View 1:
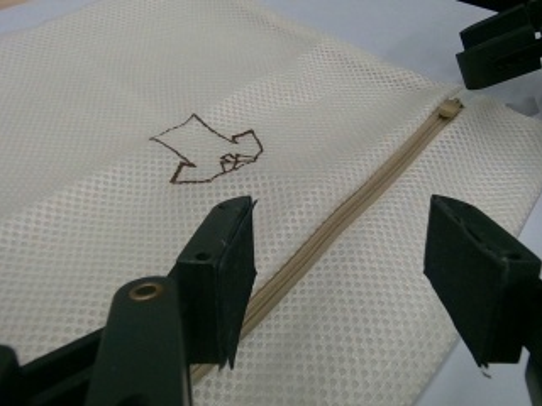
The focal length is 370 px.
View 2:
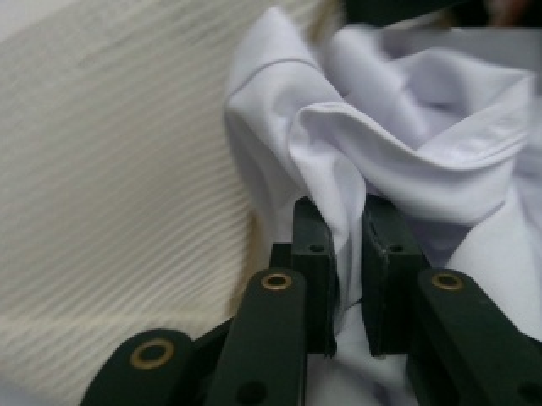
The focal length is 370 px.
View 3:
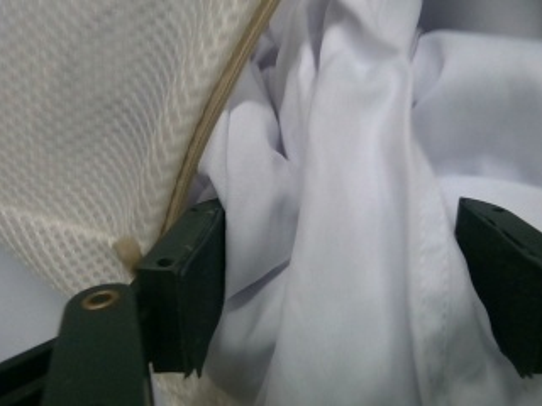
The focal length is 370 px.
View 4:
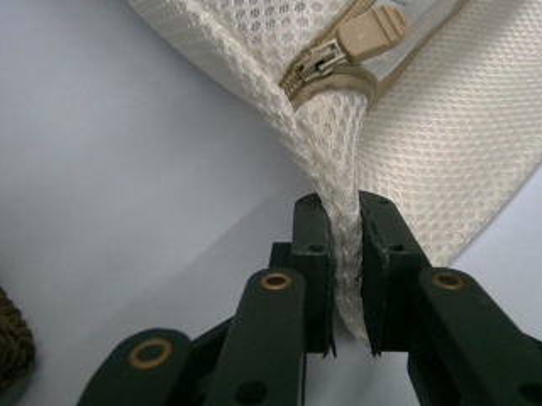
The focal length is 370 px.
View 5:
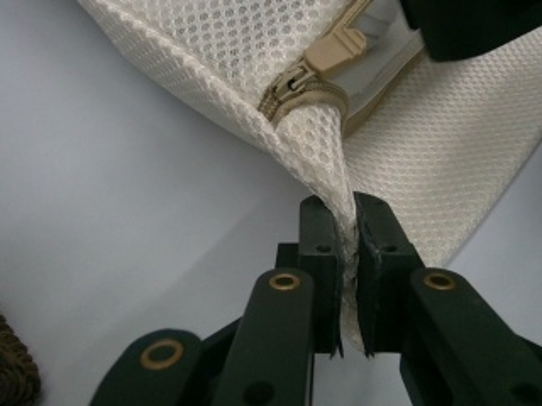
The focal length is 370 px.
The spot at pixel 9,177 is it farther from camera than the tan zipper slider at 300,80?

Yes

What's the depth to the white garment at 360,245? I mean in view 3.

Around 0.074 m.

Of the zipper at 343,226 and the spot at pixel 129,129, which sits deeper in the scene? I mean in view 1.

The spot at pixel 129,129.

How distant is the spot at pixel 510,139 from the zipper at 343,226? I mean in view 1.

That's roughly 0.132 m.

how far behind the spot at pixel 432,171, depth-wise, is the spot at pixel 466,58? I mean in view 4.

I'd say 0.040 m.

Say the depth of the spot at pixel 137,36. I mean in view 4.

The camera is 0.152 m from the spot at pixel 137,36.

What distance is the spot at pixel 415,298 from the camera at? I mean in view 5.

Roughly 0.064 m from the viewpoint.

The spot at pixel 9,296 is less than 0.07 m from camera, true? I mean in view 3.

No

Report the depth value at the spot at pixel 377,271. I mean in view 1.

About 0.164 m from the camera.

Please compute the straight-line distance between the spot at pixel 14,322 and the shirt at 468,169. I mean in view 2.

Approximately 0.171 m.

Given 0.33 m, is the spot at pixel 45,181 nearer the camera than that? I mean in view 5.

Yes

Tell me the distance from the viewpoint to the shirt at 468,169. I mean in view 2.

Roughly 0.086 m from the viewpoint.

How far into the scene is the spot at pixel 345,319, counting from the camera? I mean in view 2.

The camera is 0.081 m from the spot at pixel 345,319.

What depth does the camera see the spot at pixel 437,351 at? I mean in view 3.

About 0.069 m from the camera.

